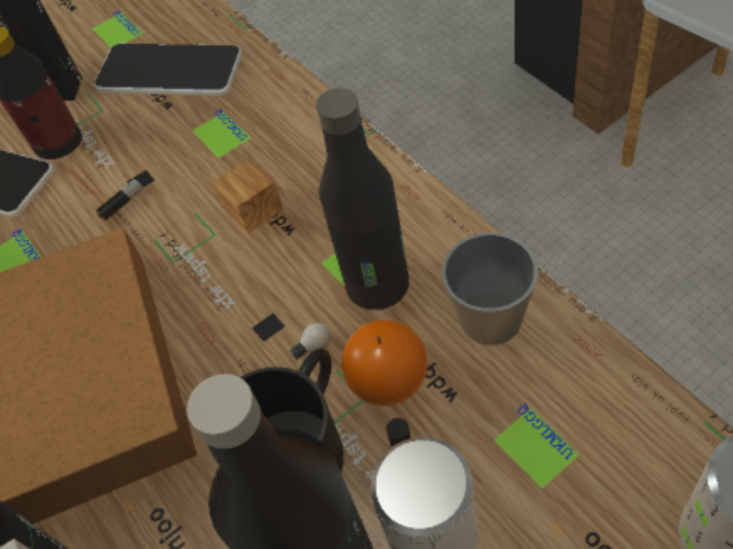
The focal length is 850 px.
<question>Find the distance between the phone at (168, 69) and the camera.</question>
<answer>0.982 m, roughly.</answer>
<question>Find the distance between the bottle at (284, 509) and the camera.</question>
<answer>0.454 m, roughly.</answer>
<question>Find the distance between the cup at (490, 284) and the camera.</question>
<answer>0.751 m, roughly.</answer>
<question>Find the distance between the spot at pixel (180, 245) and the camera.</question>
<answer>0.844 m, roughly.</answer>
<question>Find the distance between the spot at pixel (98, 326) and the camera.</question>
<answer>0.738 m, roughly.</answer>
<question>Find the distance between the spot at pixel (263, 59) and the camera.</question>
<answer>0.984 m, roughly.</answer>
